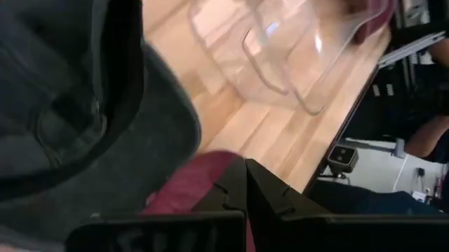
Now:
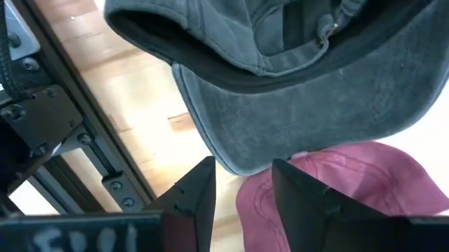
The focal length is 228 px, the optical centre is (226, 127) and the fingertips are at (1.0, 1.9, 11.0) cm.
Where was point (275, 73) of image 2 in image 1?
[75, 156]
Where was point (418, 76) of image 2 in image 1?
[178, 107]
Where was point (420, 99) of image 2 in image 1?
[191, 121]
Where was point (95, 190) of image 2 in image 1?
out of view
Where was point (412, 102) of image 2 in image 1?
[189, 123]
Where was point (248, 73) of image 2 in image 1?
[43, 173]
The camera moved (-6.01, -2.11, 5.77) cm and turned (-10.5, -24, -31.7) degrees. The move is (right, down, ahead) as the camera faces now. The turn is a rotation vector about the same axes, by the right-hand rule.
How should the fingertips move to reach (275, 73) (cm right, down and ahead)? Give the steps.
Same point in image 1: (75, 156)
Lens distortion: small
Corrected for the turn = (75, 156) rotated by (10.5, 24, 31.7) degrees = (199, 66)
Disparity in x = 199 - 275 = -76 px
Pixels from centre = 199 - 226 = -27 px
Depth = (focal length × move right - pixels from centre × move ahead) / disparity = (228 × (-6.01) - (-27) × 5.77) / (-76) = (-1370.28 - (-155.79)) / (-76) = -1214.49 / (-76) = 16.0 cm
Right of the camera = (x - centre x) × depth / focal length = (275 - 226) × 16.0 / 228 = 3.4 cm
Down from the camera = (y - centre y) × depth / focal length = (73 - 127) × 16.0 / 228 = -3.8 cm
From the fingertips = (right, down, depth) - fingertips = (3.4, -3.8, 16.0) - (1.0, 1.9, 11.0) = (2.4, -5.7, 5.0) cm
If I closed now, would that point be between the fingertips? no
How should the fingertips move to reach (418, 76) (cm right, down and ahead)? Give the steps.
Same point in image 1: (178, 107)
Lens distortion: small
Corrected for the turn = (178, 107) rotated by (10.5, 24, 31.7) degrees = (301, 68)
Disparity in x = 301 - 418 = -117 px
Pixels from centre = 301 - 226 = 75 px
Depth = (focal length × move right - pixels from centre × move ahead) / disparity = (228 × (-6.01) - 75 × 5.77) / (-117) = (-1370.28 - 432.75) / (-117) = -1803.03 / (-117) = 15.4 cm
Right of the camera ≈ 13.2 cm
Down from the camera ≈ -3.5 cm
From the fingertips = (right, down, depth) - fingertips = (13.2, -3.5, 15.4) - (1.0, 1.9, 11.0) = (12.2, -5.4, 4.4) cm
If I closed now, would that point be between the fingertips? no
